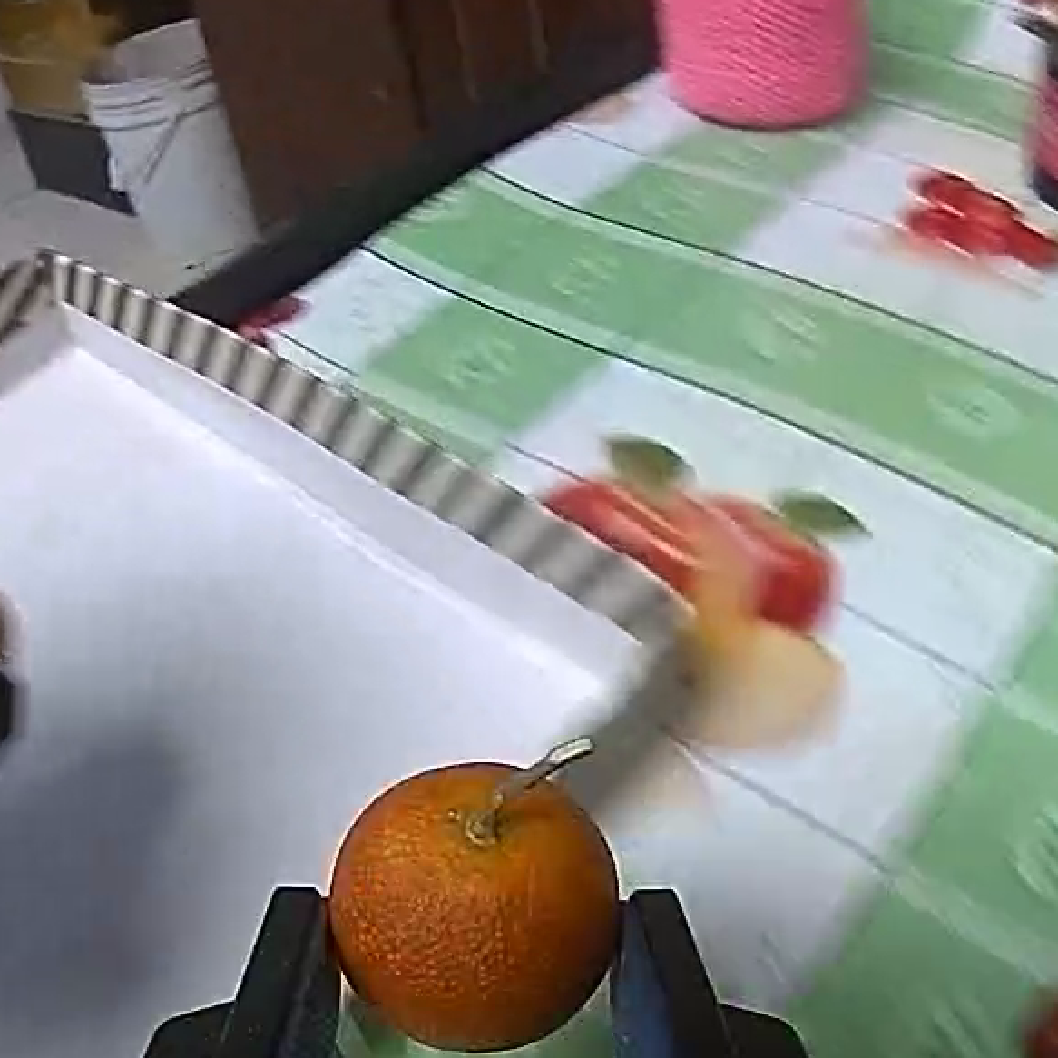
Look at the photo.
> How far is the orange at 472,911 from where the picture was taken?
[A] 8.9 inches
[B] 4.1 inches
[B] 4.1 inches
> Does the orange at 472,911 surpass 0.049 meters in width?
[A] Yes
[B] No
[B] No
